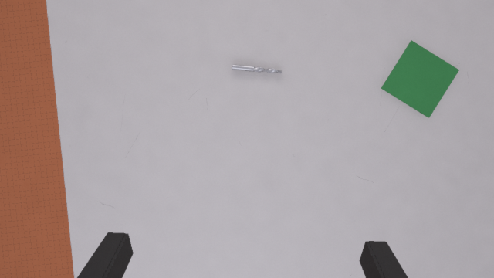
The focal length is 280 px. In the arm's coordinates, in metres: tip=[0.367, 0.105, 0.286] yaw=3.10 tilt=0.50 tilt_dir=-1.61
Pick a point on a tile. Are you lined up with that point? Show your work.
Tile: at (420, 79)
Where the gripper would land: (248, 173)
Error right in the image: about 0.205 m
Error up in the image: about 0.122 m
Image right, in the arm's axes = (cos(yaw), sin(yaw)) = (cos(3.10), sin(3.10)) = (-0.999, 0.042)
Image up, in the arm's axes = (-sin(yaw), cos(yaw)) = (-0.042, -0.999)
Move = error right * image right + error up * image up = 0.205 * (-0.999, 0.042) + 0.122 * (-0.042, -0.999) = (-0.210, -0.113) m
New position = tip + move = (0.367, 0.105) + (-0.210, -0.113) = (0.157, -0.008) m
Distance to move = sqrt((-0.210)^2 + (-0.113)^2) = 0.238 m
Lined up (within 0.02 m)? 0.238 >= 0.02, so no
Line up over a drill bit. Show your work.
Drill bit: at (255, 69)
Where the gripper would land: (248, 173)
Error right in the image: about 0.004 m
Error up in the image: about 0.127 m
Image right, in the arm's axes = (cos(yaw), sin(yaw)) = (cos(3.10), sin(3.10)) = (-0.999, 0.042)
Image up, in the arm's axes = (-sin(yaw), cos(yaw)) = (-0.042, -0.999)
Move = error right * image right + error up * image up = 0.004 * (-0.999, 0.042) + 0.127 * (-0.042, -0.999) = (-0.009, -0.127) m
New position = tip + move = (0.367, 0.105) + (-0.009, -0.127) = (0.358, -0.022) m
Distance to move = sqrt((-0.009)^2 + (-0.127)^2) = 0.127 m
Lined up to begin with (within 0.02 m)? 0.127 >= 0.02, so no
